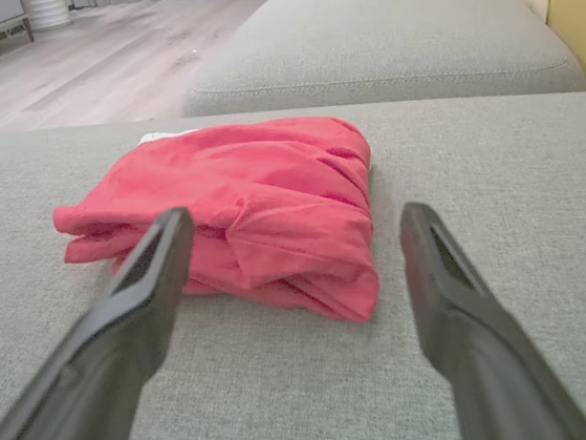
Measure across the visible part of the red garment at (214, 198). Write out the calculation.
True size ~ 13.9 cm
Edges: (102, 180), (371, 224)
Apparent size = sqrt((371 - 102)**2 + (224 - 180)**2) = 273 px
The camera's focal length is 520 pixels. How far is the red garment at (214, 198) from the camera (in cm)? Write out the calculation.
Distance = focal length * true size / apparent size = 520 * 13.9 / 273 = 26.5 cm
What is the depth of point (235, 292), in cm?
24.7
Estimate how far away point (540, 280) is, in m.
0.24
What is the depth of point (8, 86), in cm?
224.7
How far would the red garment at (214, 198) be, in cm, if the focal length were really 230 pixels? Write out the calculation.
Distance = focal length * true size / apparent size = 230 * 13.9 / 273 = 11.7 cm
